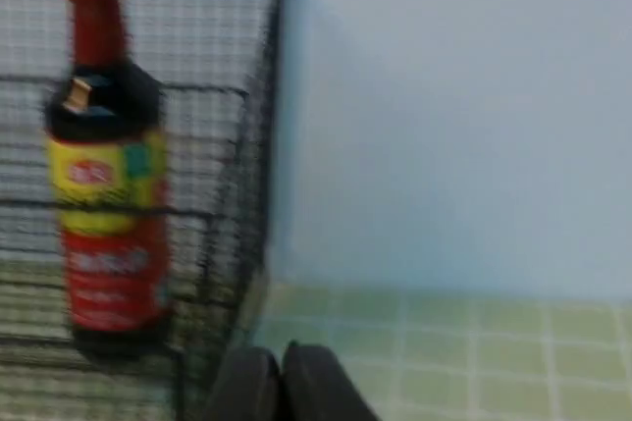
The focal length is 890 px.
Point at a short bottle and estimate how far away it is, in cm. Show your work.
Pixel: (104, 105)
Edges: (48, 155), (165, 147)
Size in the image = √((165 − 48)² + (155 − 147)²) = 117 px
Real size ≈ 6.2 cm
Depth = focal length × real size ÷ size in the image = 890 × 6.2 ÷ 117 = 47.2 cm
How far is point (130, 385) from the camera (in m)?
0.568
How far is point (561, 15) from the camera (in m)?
0.535
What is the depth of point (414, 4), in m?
0.549
